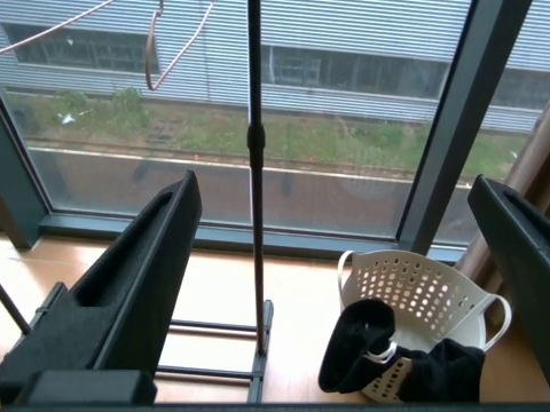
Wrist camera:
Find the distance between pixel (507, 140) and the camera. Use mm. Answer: About 1165 mm
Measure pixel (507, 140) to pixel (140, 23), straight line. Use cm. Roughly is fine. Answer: About 119 cm
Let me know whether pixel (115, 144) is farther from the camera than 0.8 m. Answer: Yes
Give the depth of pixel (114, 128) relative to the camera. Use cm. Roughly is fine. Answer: About 133 cm
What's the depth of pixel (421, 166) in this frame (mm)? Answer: About 1299 mm
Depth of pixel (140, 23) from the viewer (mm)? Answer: About 1088 mm
